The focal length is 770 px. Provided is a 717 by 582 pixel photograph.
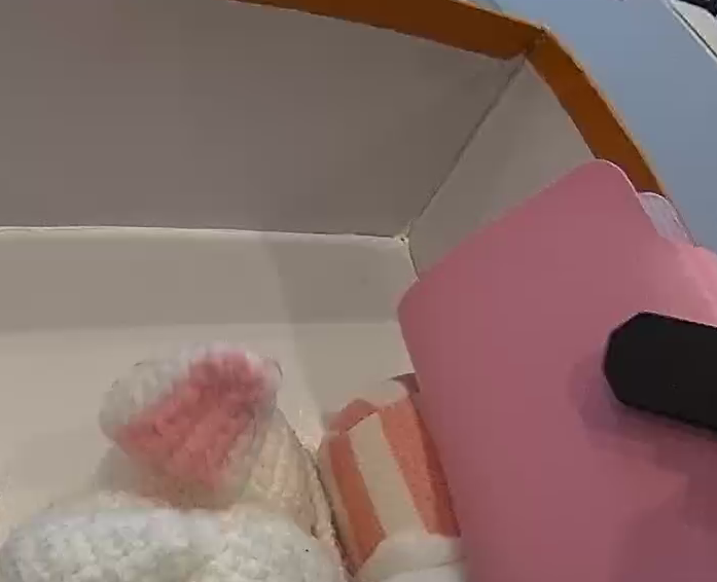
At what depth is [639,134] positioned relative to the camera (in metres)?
1.322

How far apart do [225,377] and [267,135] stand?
12.7cm

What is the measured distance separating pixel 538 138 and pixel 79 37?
148 millimetres

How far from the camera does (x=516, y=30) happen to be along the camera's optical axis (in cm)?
24.1

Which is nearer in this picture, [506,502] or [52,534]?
[52,534]

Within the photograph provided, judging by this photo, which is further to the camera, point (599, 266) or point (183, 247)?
point (183, 247)

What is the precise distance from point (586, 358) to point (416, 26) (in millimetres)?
123

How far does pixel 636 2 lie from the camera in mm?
1301

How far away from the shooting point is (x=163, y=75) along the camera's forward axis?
0.212 metres

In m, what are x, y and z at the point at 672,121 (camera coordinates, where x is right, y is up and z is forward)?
(0.555, 0.314, 1.252)

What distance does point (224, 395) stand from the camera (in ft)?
0.454

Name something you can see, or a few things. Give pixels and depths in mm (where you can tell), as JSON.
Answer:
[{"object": "striped pink-and-white plush", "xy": [392, 508]}, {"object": "notebook", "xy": [593, 444], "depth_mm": 148}]

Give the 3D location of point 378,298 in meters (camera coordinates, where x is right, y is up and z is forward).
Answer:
(0.007, -0.003, 0.294)

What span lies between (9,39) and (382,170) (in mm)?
140

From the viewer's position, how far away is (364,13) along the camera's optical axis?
21.9cm

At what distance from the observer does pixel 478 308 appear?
7.07 inches

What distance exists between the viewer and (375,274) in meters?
0.301

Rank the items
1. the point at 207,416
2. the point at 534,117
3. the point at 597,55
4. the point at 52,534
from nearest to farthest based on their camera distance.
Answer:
the point at 52,534, the point at 207,416, the point at 534,117, the point at 597,55
